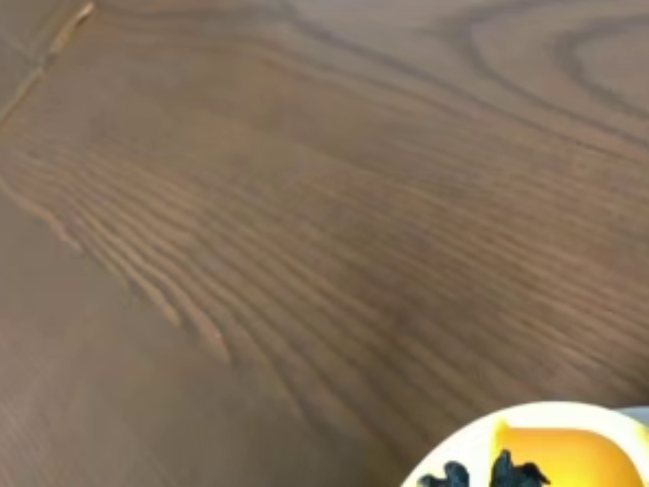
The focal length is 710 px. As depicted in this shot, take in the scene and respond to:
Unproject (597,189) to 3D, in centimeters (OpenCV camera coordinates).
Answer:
(13.2, -2.7, 33.1)

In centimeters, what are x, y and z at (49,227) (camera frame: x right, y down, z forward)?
(-22.2, -1.2, 64.3)

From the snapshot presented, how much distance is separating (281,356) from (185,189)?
0.190m

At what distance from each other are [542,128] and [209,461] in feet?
0.840

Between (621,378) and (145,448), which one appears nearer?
(621,378)

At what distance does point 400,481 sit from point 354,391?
0.187 feet

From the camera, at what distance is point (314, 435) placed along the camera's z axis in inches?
14.37

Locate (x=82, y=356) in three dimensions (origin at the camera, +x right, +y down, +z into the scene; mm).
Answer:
(-162, 78, 522)

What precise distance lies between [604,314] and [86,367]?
1.175ft

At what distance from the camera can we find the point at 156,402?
45.3 centimetres

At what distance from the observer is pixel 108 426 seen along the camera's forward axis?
469 millimetres

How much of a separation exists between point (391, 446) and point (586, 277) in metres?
0.122

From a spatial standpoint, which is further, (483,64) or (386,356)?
(483,64)

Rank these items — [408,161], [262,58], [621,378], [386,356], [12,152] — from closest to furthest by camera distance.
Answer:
[621,378] → [386,356] → [408,161] → [262,58] → [12,152]

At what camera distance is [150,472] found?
426 millimetres

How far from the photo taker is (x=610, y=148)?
13.28 inches

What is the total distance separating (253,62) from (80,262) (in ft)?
0.663

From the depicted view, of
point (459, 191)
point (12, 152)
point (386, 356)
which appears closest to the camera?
point (386, 356)

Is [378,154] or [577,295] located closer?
[577,295]

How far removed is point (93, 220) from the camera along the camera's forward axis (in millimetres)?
606

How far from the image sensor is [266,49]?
1.897ft

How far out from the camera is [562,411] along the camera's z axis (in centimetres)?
20.3

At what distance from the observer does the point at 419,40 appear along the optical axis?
47.0 centimetres
